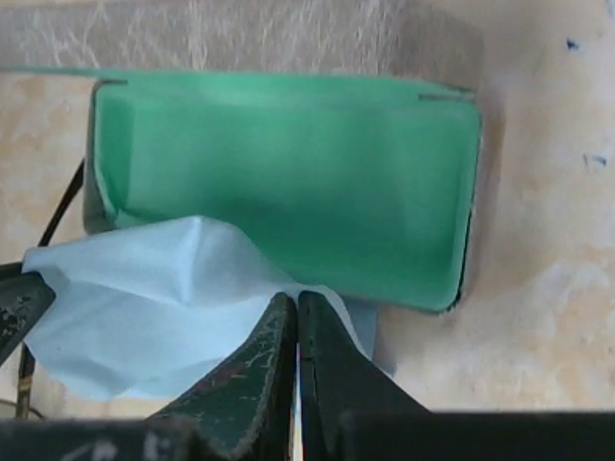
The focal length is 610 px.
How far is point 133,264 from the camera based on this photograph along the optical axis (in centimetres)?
18.8

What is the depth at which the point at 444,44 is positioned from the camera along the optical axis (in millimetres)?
131

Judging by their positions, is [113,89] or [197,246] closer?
[197,246]

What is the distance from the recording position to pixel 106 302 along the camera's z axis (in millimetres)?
198

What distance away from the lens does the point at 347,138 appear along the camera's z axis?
0.692 feet

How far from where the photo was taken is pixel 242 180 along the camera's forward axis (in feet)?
0.766

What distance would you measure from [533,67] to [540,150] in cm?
2.5

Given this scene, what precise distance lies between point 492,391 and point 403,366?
0.031m

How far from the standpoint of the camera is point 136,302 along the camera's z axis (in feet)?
0.638

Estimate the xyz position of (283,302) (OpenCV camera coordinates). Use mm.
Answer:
(-5, 16, 137)

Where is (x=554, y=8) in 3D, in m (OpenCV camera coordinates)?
(0.072, -0.065, 0.176)

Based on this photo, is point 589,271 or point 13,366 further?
point 13,366

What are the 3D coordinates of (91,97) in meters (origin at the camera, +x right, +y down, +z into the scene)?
(-0.088, -0.054, 0.250)

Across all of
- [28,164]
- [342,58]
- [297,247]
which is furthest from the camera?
[28,164]

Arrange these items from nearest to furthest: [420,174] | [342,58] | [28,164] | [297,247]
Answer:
[342,58] → [420,174] → [297,247] → [28,164]

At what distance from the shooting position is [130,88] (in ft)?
0.806

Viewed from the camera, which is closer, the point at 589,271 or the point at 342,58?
the point at 342,58

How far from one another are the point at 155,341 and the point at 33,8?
0.103 metres

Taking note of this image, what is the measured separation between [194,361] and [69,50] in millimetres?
98

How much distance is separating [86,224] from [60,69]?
0.107 m

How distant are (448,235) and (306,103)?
0.070m

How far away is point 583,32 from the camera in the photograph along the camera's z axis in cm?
17.3

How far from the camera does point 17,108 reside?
0.298 m
